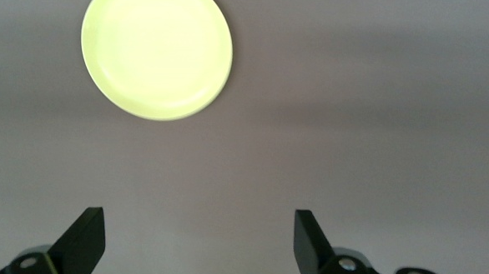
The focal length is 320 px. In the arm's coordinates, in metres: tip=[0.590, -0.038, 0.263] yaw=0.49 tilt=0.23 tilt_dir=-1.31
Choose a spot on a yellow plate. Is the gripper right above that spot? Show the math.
Yellow plate: pixel (157, 44)
Going straight down, the gripper lands at: (224, 78)
Offset right in the image: about -0.084 m
Offset up in the image: about 0.042 m
Image right, in the arm's axes = (cos(yaw), sin(yaw)) = (cos(0.49), sin(0.49)) = (0.882, 0.471)
Image up, in the arm's axes = (-sin(yaw), cos(yaw)) = (-0.471, 0.882)
Move = offset right * image right + offset up * image up = -0.084 * (0.882, 0.471) + 0.042 * (-0.471, 0.882) = (-0.094, -0.003) m
Goal = tip + move = (0.590, -0.038) + (-0.094, -0.003) = (0.496, -0.041) m
Length of the move = sqrt((-0.094)^2 + (-0.003)^2) = 0.094 m
Lined up (within 0.02 m)? 0.094 >= 0.02, so no
